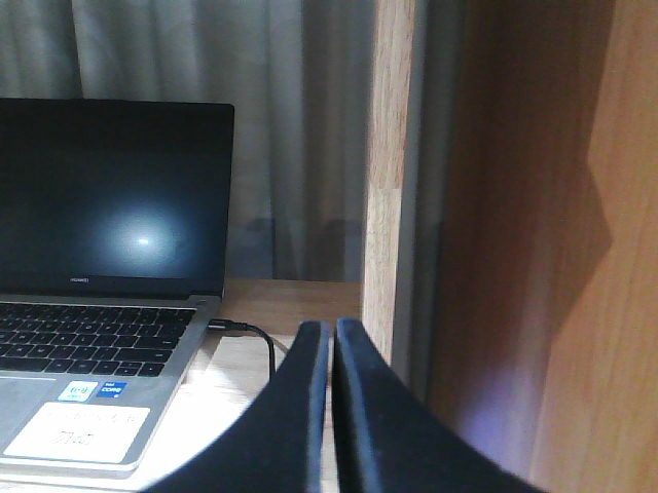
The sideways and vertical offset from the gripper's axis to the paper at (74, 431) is 17.3 cm left and 18.8 cm down.
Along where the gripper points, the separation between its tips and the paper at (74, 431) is 18.2 cm.
